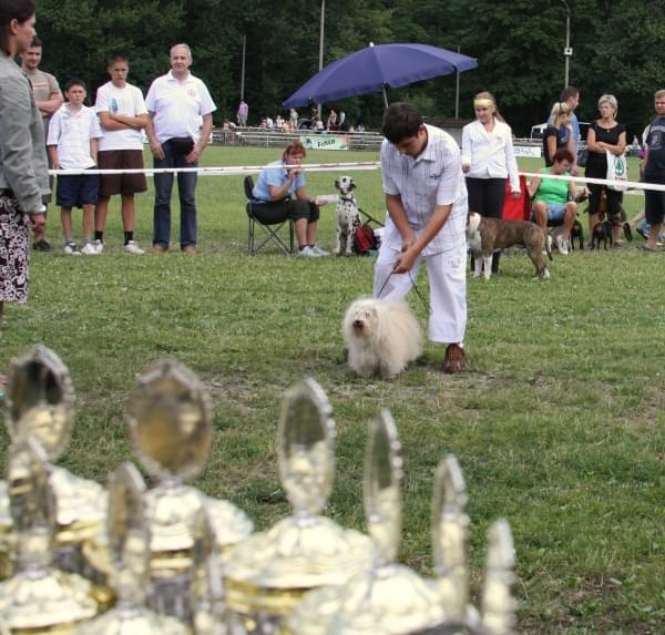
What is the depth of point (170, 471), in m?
1.229
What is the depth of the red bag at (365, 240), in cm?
1252.3
